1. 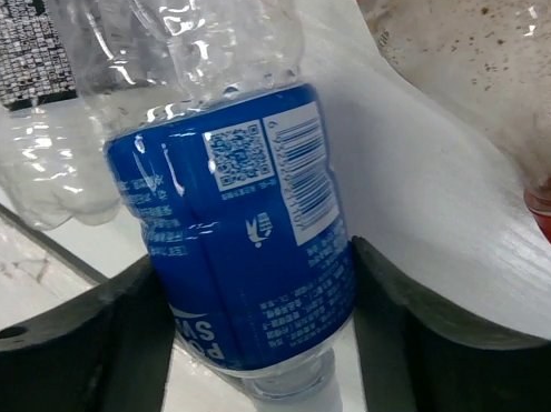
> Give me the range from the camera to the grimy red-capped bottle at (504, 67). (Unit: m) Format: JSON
{"answer_m": 0.104}
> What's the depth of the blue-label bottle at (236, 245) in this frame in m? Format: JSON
{"answer_m": 0.103}
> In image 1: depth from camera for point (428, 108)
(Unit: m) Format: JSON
{"answer_m": 0.152}
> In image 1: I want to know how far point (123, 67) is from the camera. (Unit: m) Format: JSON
{"answer_m": 0.142}
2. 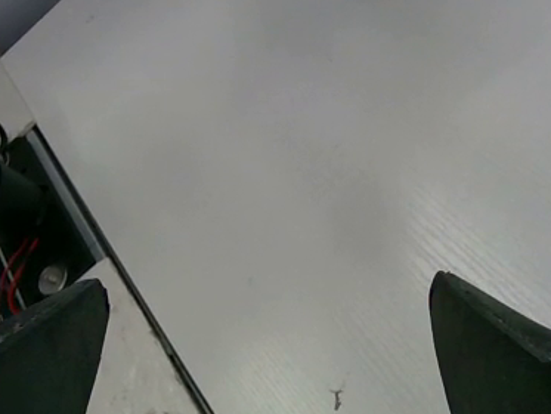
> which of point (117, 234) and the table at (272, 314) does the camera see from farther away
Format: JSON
{"answer": "point (117, 234)"}
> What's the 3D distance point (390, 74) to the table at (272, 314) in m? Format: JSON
{"answer_m": 0.200}
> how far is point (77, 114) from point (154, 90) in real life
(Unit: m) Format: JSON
{"answer_m": 0.091}
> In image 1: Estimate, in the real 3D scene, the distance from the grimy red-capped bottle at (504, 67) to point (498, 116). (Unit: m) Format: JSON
{"answer_m": 0.014}
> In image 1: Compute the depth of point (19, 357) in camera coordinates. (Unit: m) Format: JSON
{"answer_m": 0.057}
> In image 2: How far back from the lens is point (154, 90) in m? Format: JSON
{"answer_m": 0.549}
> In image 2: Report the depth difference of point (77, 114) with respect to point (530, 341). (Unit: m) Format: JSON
{"answer_m": 0.488}
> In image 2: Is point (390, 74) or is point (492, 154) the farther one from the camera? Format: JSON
{"answer": "point (390, 74)"}
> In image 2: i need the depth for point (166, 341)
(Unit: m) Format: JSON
{"answer_m": 0.430}
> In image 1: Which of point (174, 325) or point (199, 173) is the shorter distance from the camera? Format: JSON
{"answer": "point (199, 173)"}
